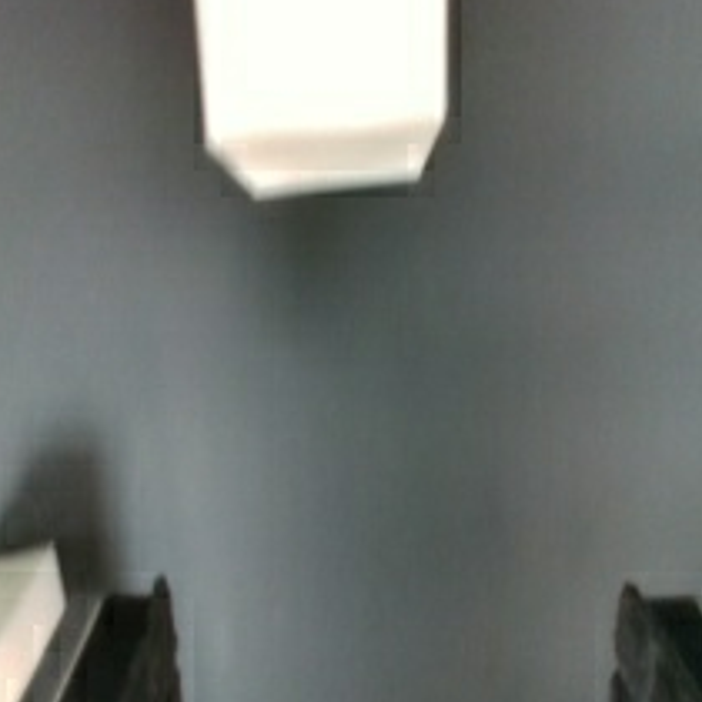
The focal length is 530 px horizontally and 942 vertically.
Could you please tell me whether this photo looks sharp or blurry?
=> The photo looks rather blurry, with soft edges and little fine detail.
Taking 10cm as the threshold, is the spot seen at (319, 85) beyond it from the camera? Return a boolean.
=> false
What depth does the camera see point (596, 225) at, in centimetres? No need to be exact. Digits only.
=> 11
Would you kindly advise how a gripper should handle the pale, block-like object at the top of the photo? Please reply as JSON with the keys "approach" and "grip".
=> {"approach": "move in slowly and line up with two opposite sides", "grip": "close gently and evenly, in case it is fragile"}
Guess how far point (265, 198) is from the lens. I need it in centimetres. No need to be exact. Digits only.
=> 12
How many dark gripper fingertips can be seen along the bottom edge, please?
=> Two gripper fingertips
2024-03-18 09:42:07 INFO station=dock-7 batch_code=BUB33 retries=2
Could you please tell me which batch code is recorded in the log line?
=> The batch code recorded in the log line is BUB33.
